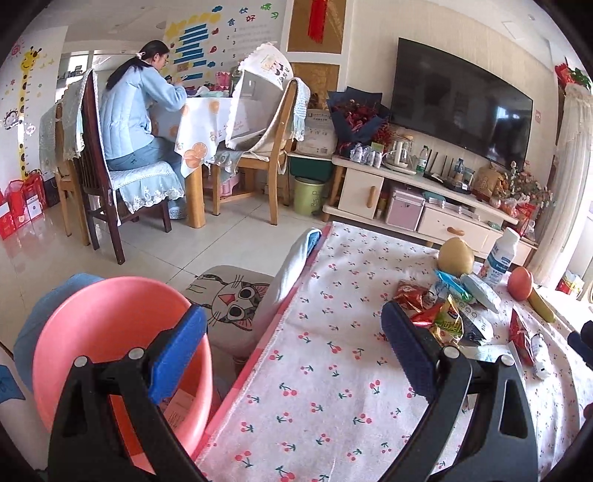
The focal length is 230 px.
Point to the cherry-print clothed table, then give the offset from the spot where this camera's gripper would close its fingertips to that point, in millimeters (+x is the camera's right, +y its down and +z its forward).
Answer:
[333, 389], offset (40, 111, 58)

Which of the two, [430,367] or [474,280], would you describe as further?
[474,280]

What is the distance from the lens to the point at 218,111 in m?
1.023

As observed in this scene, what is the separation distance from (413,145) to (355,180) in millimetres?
564

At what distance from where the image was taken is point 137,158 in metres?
0.873

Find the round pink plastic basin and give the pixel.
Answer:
[92, 334]

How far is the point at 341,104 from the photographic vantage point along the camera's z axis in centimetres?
126.0

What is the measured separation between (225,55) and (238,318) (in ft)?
6.944

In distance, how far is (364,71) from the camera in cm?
121.7

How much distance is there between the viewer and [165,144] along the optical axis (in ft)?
3.379

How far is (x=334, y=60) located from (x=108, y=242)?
1.949 metres

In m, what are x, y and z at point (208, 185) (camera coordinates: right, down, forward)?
(-0.579, -0.383, 1.440)

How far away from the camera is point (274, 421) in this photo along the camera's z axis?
155 millimetres

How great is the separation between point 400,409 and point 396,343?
158 millimetres

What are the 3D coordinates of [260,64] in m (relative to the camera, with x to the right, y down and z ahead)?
(-0.165, -0.902, 0.888)

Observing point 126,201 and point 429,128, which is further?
point 429,128

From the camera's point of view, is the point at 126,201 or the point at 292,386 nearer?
the point at 292,386

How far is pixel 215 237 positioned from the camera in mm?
1254

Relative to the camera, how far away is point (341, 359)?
8.73 inches
